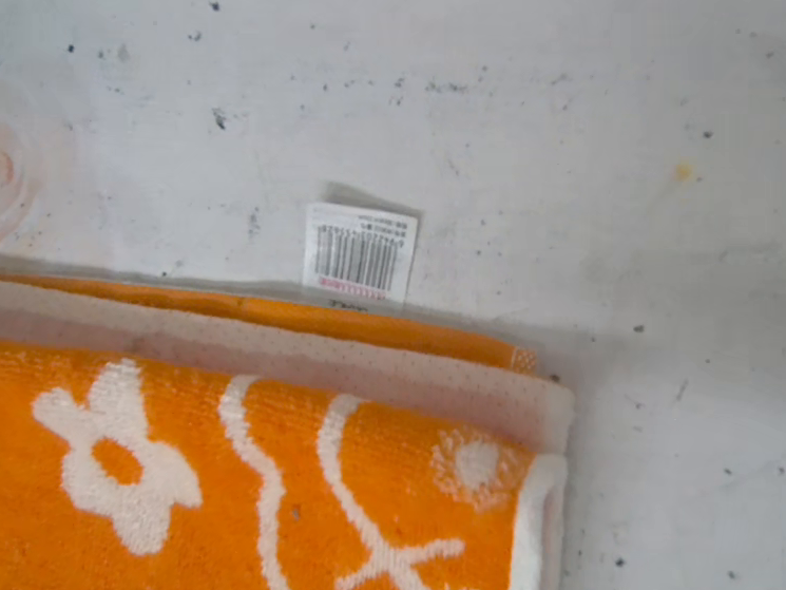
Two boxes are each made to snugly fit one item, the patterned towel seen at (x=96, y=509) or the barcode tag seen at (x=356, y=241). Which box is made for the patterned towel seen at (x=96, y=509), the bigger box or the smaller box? the bigger box
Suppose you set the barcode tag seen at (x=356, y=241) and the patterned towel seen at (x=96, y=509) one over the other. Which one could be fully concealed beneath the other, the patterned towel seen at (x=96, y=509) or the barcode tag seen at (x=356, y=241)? the barcode tag
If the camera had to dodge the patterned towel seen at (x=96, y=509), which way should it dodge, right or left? right
